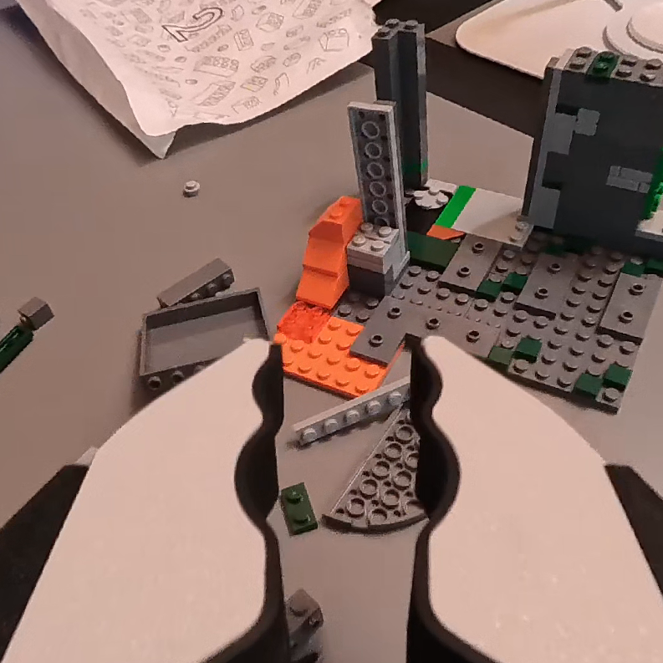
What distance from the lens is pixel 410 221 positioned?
305mm

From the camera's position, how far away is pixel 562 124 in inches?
10.17

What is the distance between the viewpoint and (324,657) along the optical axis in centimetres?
18.2

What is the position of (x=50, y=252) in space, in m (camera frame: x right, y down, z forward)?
(-0.130, -0.034, 0.321)

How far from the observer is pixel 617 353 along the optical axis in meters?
0.24

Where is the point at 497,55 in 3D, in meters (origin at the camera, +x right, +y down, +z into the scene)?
(0.097, -0.157, 0.407)

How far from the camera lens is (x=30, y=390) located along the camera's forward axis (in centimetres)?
26.2

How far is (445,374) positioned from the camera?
0.371 feet

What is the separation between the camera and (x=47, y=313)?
0.29m

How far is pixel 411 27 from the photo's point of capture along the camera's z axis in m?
0.27

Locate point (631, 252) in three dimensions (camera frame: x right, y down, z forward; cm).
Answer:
(12.4, -3.1, 27.9)

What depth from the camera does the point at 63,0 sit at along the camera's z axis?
0.44 meters
